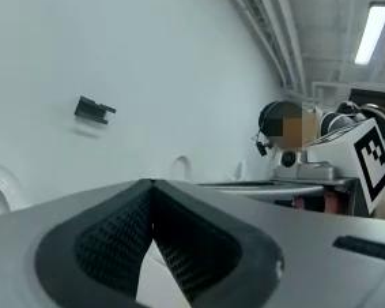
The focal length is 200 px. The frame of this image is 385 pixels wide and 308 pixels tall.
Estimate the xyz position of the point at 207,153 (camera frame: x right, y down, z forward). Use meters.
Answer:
(0.146, -0.005, 2.085)

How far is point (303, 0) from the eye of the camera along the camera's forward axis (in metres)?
1.877

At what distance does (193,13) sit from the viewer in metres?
1.331

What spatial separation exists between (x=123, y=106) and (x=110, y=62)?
10.66 inches

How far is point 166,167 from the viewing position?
1.613 m

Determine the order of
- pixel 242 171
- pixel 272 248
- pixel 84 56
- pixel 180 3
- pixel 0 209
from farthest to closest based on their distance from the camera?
pixel 242 171
pixel 180 3
pixel 84 56
pixel 0 209
pixel 272 248

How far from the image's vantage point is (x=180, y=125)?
159.6 centimetres

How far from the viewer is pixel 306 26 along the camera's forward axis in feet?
7.655

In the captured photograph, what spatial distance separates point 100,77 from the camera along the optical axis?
91.6 cm

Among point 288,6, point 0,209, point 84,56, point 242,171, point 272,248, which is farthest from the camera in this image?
point 242,171

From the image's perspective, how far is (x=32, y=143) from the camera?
0.760 meters

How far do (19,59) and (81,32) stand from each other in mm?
316

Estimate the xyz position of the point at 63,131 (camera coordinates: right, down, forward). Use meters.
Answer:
(-0.604, -0.074, 0.864)

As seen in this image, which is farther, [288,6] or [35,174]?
[288,6]

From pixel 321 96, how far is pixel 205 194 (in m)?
5.053

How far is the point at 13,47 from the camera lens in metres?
0.537

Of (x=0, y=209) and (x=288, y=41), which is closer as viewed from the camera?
(x=0, y=209)

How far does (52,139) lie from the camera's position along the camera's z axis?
0.834 m

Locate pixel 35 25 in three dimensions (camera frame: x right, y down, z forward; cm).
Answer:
(-63.7, -48.7, 56.8)

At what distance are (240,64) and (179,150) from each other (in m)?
1.279

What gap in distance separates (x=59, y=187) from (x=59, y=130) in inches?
11.98

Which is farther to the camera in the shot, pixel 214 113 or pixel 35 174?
pixel 214 113

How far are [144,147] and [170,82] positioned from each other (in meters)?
0.483
